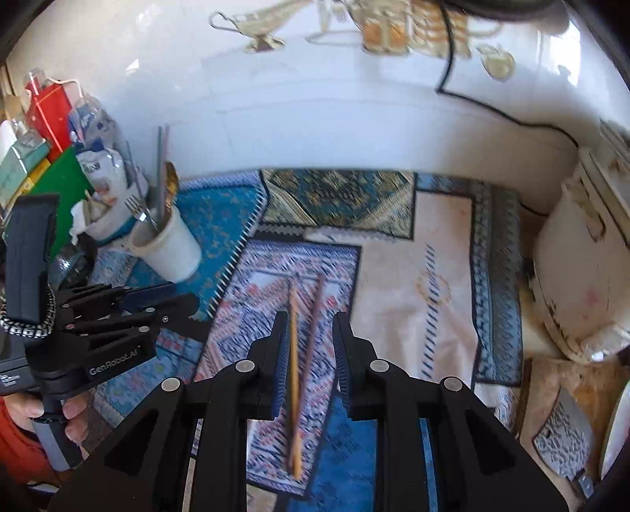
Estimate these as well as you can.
width of the patterned cloth at (357, 199) ... 8.6 centimeters.
depth reading for the patterned cloth at (357, 199) ... 36.4 centimeters.
camera-to-mauve chopstick at (296, 443) distance ... 20.4 centimeters.
